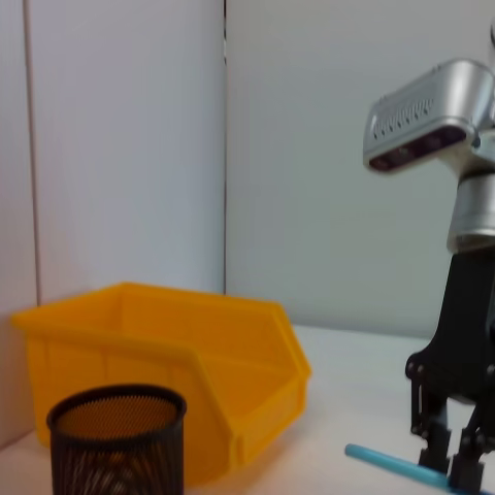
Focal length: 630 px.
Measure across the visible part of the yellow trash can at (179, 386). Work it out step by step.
True size: about 23.6 cm
Edge pixels: (29, 366), (305, 404)
Apparent size = sqrt((305 - 29)^2 + (404 - 366)^2) = 279 px
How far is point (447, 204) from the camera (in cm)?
86.0
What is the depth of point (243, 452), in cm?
47.2
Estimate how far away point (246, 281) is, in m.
0.950
